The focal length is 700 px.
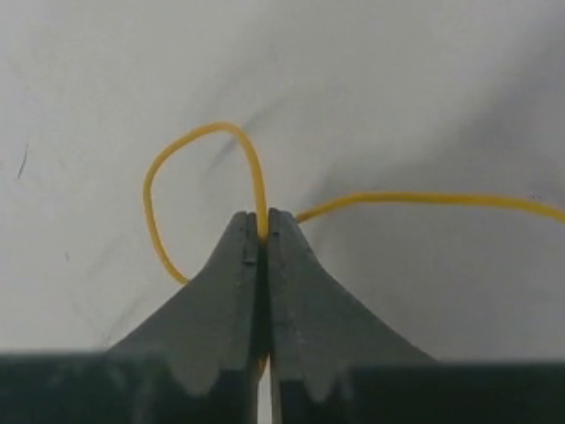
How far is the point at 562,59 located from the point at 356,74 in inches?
1.86

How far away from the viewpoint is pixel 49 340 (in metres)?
0.240

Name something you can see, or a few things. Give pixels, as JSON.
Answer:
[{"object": "orange-yellow cable", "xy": [463, 201]}]

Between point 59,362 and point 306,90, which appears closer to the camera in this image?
point 59,362

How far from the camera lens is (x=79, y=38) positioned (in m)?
0.216

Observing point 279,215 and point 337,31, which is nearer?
point 279,215

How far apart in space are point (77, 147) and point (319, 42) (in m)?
0.092

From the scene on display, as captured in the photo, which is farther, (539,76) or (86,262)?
(86,262)

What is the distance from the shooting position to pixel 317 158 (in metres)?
0.178

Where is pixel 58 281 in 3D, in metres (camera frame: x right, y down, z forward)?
(-0.075, 0.023, 0.234)

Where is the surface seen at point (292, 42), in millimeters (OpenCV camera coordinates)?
(2, -44, 177)

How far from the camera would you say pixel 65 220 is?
229 mm

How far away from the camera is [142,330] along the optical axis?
86mm

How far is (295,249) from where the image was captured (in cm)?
12.0

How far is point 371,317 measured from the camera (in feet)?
0.299

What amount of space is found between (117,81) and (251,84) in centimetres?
4.9

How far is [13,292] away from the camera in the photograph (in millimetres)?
247
